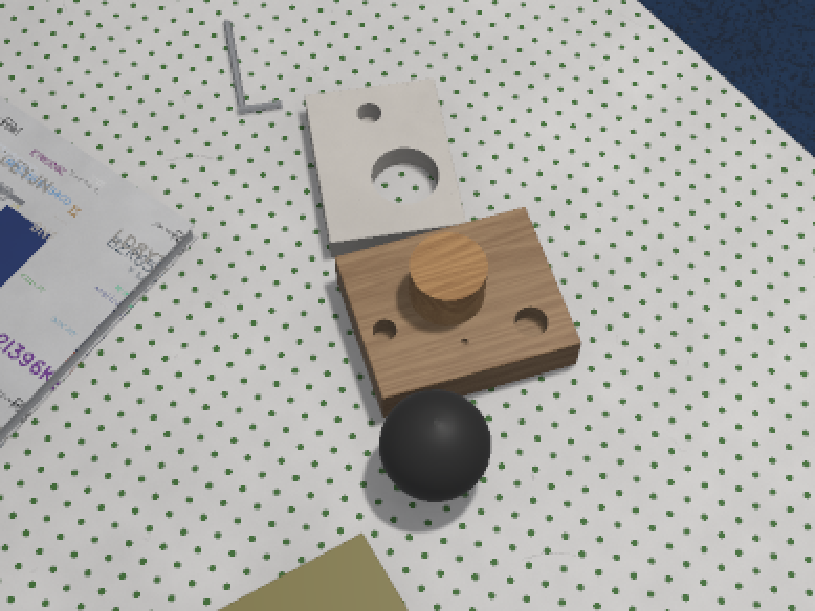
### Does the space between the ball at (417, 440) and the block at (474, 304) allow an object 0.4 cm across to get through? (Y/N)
Y

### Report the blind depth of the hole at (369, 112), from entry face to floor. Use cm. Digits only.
1.4

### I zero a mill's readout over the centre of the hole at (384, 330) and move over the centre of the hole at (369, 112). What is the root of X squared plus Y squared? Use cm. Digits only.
14.7

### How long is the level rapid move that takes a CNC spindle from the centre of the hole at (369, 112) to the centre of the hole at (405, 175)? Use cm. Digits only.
4.8

